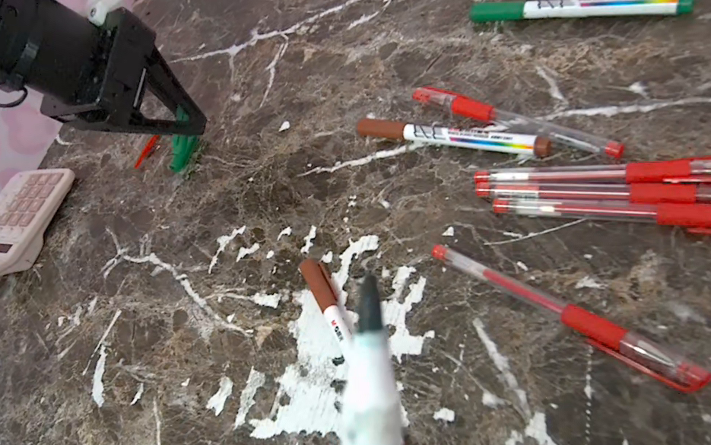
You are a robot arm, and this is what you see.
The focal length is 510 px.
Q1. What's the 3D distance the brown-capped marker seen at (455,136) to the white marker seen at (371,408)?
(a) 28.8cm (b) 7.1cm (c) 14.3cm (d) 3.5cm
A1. (a)

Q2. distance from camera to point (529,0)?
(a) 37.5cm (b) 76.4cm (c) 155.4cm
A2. (a)

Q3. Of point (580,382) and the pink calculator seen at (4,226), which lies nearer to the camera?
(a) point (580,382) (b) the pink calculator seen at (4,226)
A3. (a)

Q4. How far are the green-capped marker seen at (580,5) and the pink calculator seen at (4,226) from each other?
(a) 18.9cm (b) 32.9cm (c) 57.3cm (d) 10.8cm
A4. (c)

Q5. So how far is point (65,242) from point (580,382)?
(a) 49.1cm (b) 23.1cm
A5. (a)

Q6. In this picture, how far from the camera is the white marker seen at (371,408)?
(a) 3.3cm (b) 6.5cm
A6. (b)

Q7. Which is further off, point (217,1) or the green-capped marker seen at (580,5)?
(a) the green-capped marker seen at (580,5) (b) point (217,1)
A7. (b)

